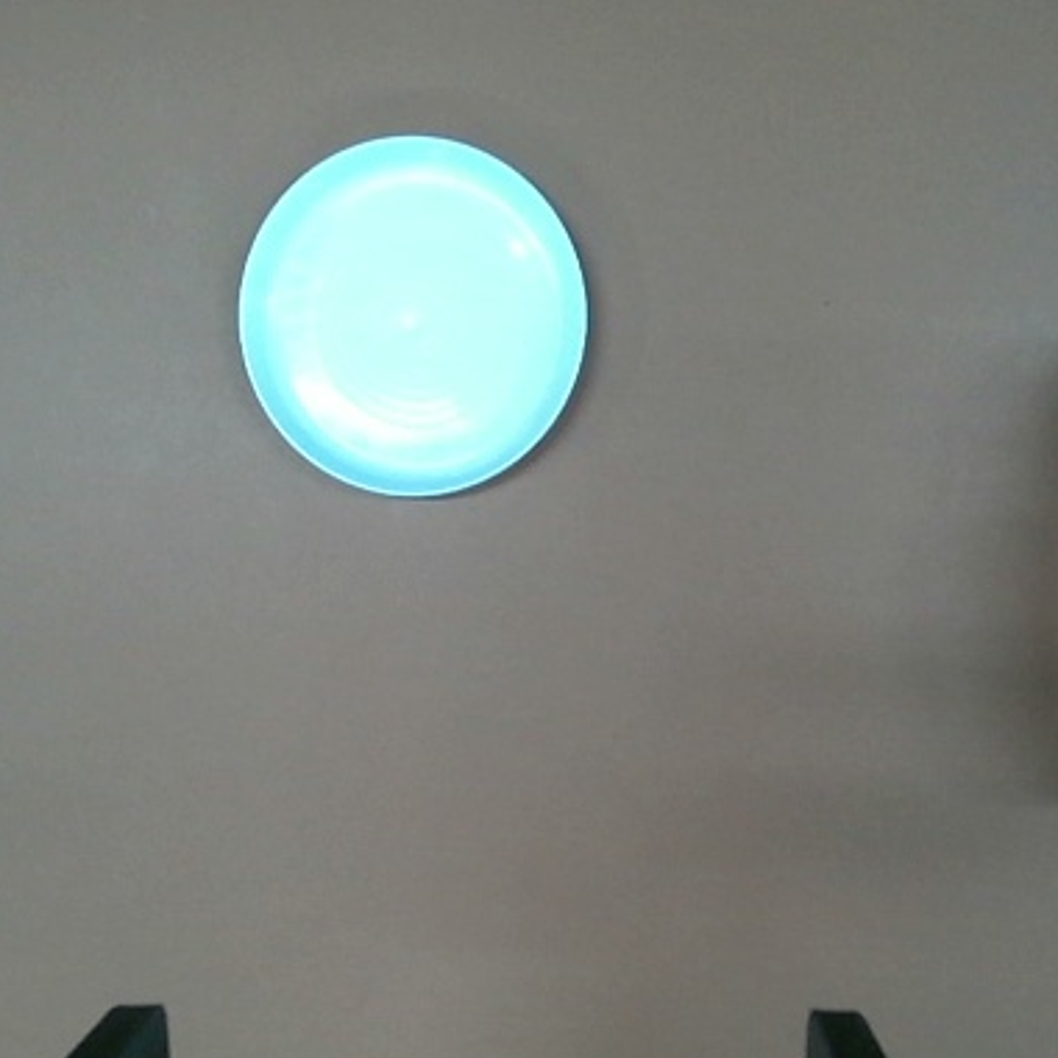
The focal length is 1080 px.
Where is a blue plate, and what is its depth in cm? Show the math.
Pixel: (413, 318)
Edges: (413, 137), (413, 494)
Size in pixels = 494 - 137 = 357 px
Real size ~ 18.5 cm
Depth = focal length * real size / size in pixels = 1080 * 18.5 / 357 = 56.0 cm
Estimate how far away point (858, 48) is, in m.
0.559
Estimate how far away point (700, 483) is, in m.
0.592
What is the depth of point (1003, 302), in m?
0.573
